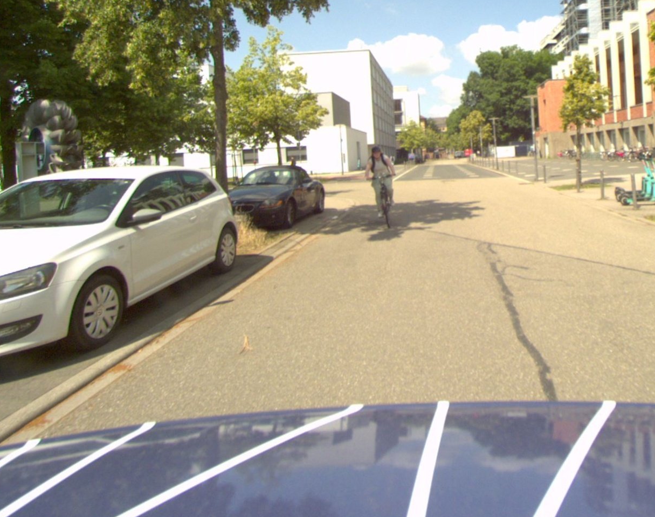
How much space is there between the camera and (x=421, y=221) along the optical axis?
11.5m

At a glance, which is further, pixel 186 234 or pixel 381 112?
pixel 381 112

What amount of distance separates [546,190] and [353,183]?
11552mm

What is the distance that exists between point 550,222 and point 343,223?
4.83 meters

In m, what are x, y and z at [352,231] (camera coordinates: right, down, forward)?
(0.61, -0.58, 10.70)

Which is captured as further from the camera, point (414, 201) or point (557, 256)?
point (414, 201)

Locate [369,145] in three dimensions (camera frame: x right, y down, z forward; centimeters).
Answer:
(539, -1399, 6057)

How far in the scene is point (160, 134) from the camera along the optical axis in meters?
17.4

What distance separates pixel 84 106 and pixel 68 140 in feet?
10.0

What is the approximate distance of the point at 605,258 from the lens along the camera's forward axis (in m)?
6.67

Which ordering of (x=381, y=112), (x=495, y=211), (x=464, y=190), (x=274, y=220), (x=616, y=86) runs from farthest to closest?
(x=381, y=112) > (x=616, y=86) > (x=464, y=190) > (x=495, y=211) > (x=274, y=220)

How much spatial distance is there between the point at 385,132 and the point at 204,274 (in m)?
72.4

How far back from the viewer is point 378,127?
6648cm

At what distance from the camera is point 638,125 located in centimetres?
3115

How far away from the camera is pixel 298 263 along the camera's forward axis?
8.10 m

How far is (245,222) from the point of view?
33.0ft

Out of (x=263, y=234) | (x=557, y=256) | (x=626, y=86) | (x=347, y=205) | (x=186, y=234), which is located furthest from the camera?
(x=626, y=86)

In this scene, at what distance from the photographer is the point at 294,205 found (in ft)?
36.0

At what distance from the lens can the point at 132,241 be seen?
16.5ft

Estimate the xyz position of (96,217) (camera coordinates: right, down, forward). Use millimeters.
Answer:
(-2700, -582, 6881)

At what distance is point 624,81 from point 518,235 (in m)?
40.0

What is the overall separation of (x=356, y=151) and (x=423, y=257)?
44.8m

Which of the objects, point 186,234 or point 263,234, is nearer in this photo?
point 186,234
